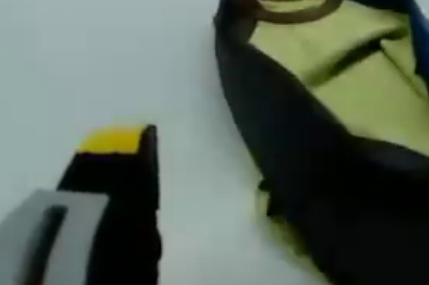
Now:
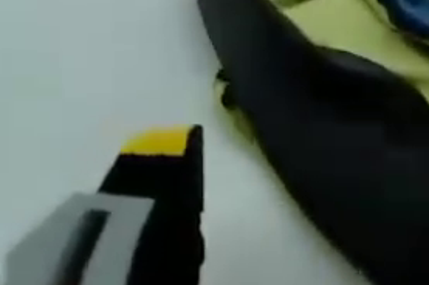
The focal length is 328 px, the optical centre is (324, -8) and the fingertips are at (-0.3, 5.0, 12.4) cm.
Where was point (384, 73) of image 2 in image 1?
[428, 163]
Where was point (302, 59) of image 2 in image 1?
[343, 157]
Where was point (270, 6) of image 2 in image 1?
[300, 88]
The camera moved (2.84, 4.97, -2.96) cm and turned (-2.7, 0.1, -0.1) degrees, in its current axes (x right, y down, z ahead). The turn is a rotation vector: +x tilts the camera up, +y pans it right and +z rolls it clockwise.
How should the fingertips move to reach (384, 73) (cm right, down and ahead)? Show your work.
In image 1: (428, 163)
Lens distortion: too large to triangulate
Estimated depth ~ 20.7 cm
Right of the camera ~ 4.0 cm
Down from the camera ~ 5.3 cm
Offset = (right, down, depth) - fingertips = (4.0, 5.3, 20.7) - (-0.3, 5.0, 12.4) = (4.3, 0.3, 8.3) cm
If I closed now, would that point be between the fingertips? no
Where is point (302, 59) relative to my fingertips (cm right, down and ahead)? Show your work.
In image 1: (343, 157)
Lens distortion: too large to triangulate
Estimated depth ~ 20.3 cm
Right of the camera = (x - centre x) * depth / focal length = (302 - 324) * 20.3 / 328 = -1.4 cm
Down from the camera = (y - centre y) * depth / focal length = (59 - (-8)) * 20.3 / 328 = 4.1 cm
Offset = (right, down, depth) - fingertips = (-1.4, 4.1, 20.3) - (-0.3, 5.0, 12.4) = (-1.1, -0.9, 7.9) cm
If I closed now, would that point be between the fingertips? no
